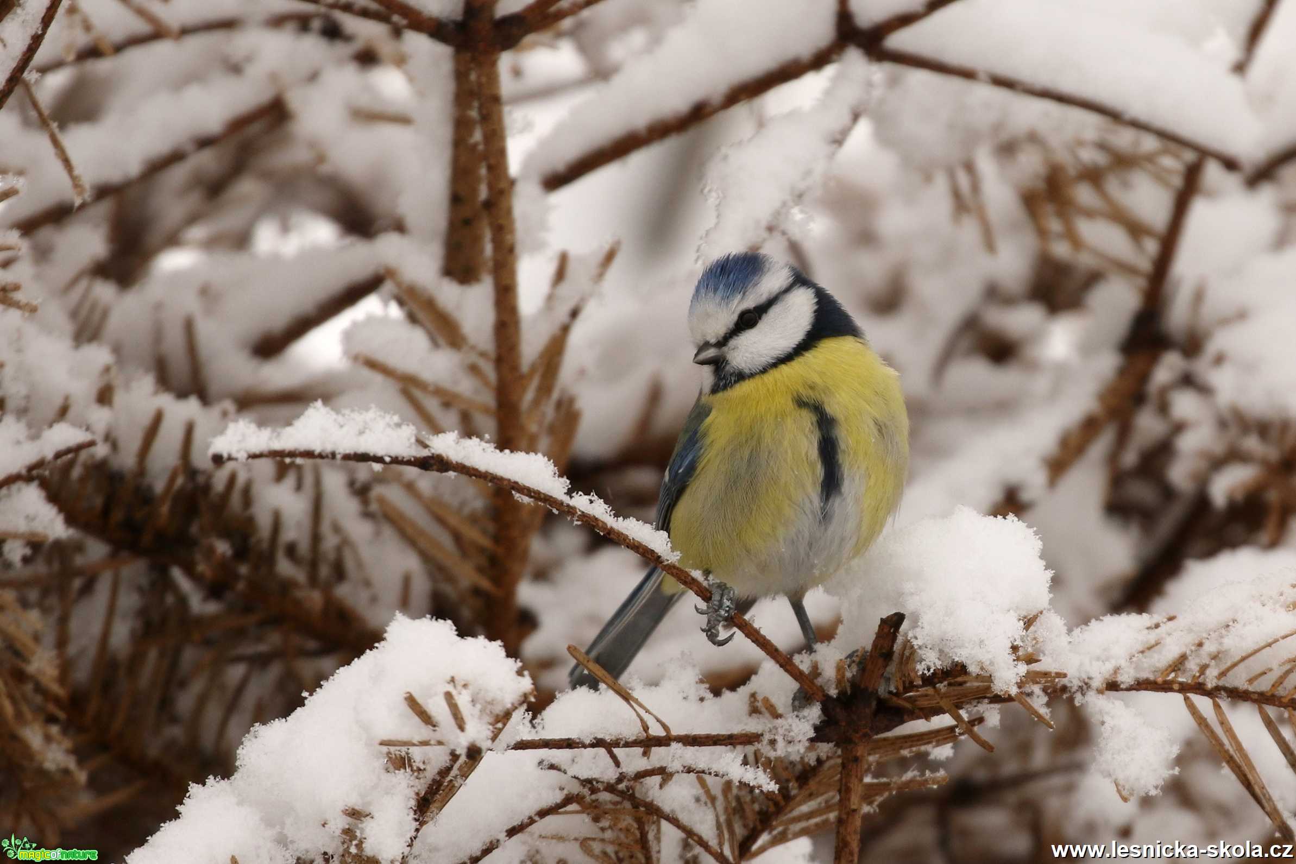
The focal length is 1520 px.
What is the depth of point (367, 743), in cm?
24.4
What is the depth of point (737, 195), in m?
0.32
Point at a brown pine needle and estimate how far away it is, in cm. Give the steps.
Position in the image: (57, 146)
Endpoints: (24, 78), (85, 202)
Span in pixels = √((85 - 24)² + (202 - 78)²) = 138 px
Physical span ≈ 2.5 cm
Depth = focal length × physical span / span in pixels = 1520 × 2.5 / 138 = 27.5 cm
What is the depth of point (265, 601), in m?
0.35
